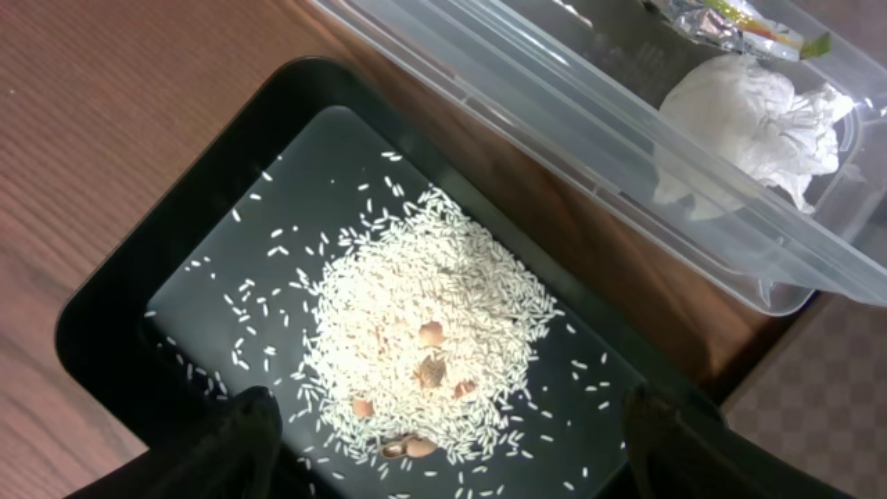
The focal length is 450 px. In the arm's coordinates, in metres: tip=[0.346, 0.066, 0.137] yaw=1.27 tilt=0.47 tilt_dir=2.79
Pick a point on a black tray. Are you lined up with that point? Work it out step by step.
Black tray: at (312, 106)
Spot straight below the gripper: (438, 320)
Offset right in the image ≈ -0.066 m
Offset up in the image ≈ 0.111 m
Image right, in the arm's axes = (cos(yaw), sin(yaw)) = (cos(1.27), sin(1.27)) = (0.296, 0.955)
Image up, in the arm's axes = (-sin(yaw), cos(yaw)) = (-0.955, 0.296)
Move = offset right · image right + offset up · image up = -0.066 · (0.296, 0.955) + 0.111 · (-0.955, 0.296) = (-0.126, -0.030) m
Goal = tip + move = (0.346, 0.066) + (-0.126, -0.030) = (0.220, 0.036) m
Distance to move = √((-0.126)² + (-0.030)²) = 0.130 m
Lined up (within 0.02 m)? 0.130 ≥ 0.02, so no
